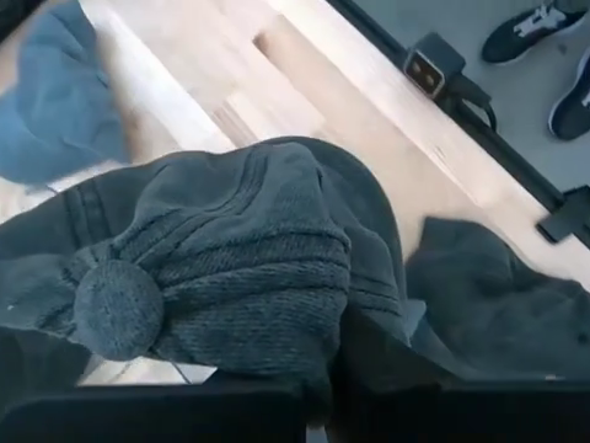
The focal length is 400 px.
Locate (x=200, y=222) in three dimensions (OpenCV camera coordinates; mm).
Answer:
(-20, 0, 83)

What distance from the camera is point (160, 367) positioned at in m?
0.432

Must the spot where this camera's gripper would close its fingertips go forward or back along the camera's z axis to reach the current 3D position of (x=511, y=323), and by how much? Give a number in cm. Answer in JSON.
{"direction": "forward", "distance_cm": 22.3}

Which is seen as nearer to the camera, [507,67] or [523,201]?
[523,201]

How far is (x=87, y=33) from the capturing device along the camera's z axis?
1.495 ft

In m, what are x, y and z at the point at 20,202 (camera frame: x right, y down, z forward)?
(-0.345, -0.024, 0.470)

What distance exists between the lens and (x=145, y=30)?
0.483 m

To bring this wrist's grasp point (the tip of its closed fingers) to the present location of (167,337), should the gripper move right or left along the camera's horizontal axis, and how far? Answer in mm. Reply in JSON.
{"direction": "left", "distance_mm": 26}

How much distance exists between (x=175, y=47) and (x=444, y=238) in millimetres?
377

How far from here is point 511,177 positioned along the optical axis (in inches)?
16.28

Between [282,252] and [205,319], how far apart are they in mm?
20

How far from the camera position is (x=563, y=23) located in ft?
3.964

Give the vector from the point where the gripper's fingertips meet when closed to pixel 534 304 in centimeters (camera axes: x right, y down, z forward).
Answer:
(19.0, 4.7, 22.2)

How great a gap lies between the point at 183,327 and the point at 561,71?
1.522 meters

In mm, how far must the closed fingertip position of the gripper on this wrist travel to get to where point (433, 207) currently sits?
340

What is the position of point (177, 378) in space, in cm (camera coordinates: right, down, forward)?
(-13.0, 17.3, 42.6)

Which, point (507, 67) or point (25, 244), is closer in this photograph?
point (25, 244)

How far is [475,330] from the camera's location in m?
0.338

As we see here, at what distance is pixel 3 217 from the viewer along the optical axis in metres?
0.470

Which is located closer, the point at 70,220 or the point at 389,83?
the point at 70,220

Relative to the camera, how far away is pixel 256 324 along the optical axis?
0.074m

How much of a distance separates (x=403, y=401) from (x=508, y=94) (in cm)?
144.2

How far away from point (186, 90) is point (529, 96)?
1181 millimetres

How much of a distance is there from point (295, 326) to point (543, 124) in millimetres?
1424

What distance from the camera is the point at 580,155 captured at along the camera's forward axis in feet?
4.017

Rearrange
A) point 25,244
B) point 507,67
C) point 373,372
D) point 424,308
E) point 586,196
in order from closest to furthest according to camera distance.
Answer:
point 373,372 → point 25,244 → point 424,308 → point 586,196 → point 507,67

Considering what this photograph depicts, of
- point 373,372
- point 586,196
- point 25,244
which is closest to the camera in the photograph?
point 373,372
